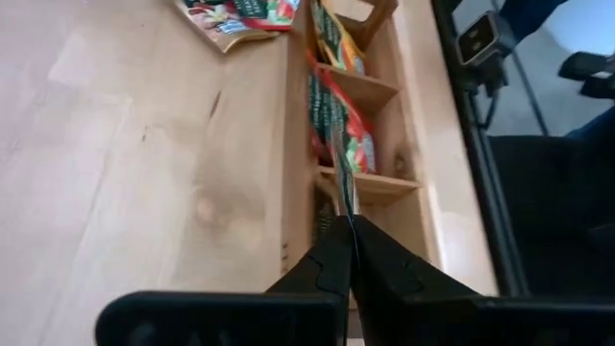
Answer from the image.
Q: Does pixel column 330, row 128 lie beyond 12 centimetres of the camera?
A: Yes
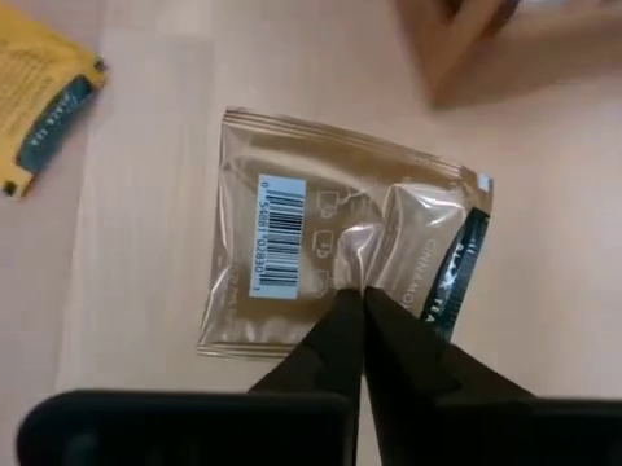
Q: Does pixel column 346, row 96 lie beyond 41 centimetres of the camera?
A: No
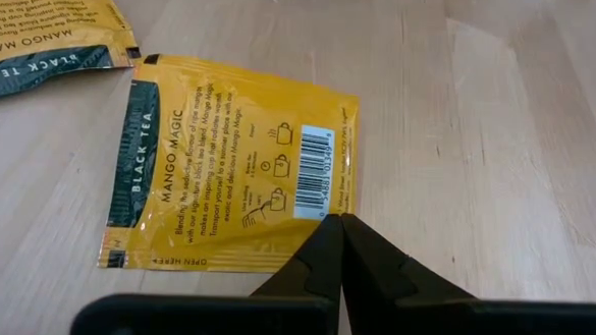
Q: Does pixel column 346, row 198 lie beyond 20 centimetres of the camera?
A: No
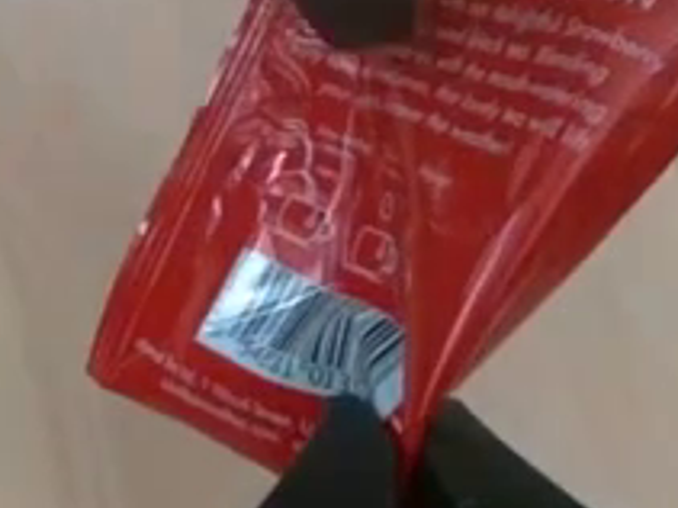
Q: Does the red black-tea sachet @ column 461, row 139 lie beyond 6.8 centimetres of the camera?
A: Yes
